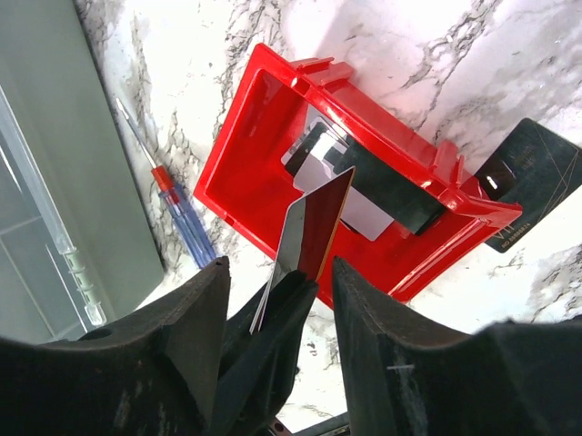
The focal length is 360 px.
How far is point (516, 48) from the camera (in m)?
0.206
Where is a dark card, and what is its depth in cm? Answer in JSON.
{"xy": [534, 170], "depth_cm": 23.0}
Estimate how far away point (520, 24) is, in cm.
20.1
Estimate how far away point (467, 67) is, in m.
0.221
